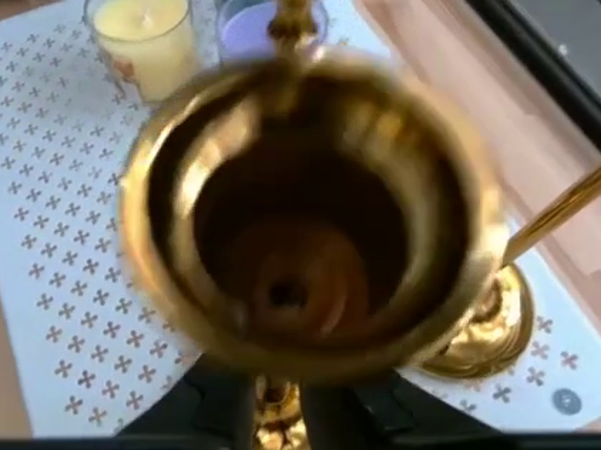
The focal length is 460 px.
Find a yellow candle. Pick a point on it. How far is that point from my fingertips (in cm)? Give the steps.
Where the fingertips would meet: pixel (280, 337), depth ≈ 10.9 cm
Yellow candle: pixel (145, 30), depth ≈ 21.9 cm
Ahead = object depth - fingertip depth = 21.9 - 10.9 = 11.0 cm
Right of the fingertips ≈ -5.3 cm
Down from the fingertips ≈ -12.7 cm
Distance = sqrt(ahead^2 + right^2 + down^2) = sqrt(11.0^2 + (-5.3)^2 + (-12.7)^2) = 17.6 cm
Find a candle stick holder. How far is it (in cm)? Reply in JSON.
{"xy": [487, 346], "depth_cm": 18.0}
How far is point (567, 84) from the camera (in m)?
0.407
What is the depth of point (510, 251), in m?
0.145
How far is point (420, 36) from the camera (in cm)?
45.7
